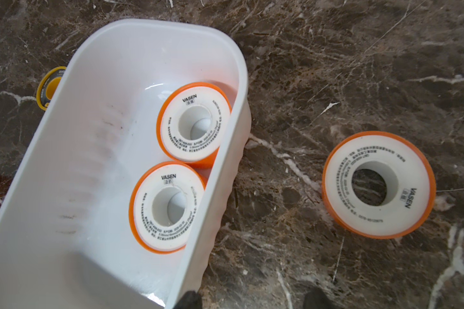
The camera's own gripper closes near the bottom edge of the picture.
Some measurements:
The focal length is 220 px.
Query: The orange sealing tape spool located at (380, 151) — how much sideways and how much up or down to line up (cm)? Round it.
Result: 9cm right, 3cm up
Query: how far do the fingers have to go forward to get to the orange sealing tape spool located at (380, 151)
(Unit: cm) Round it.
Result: 9cm
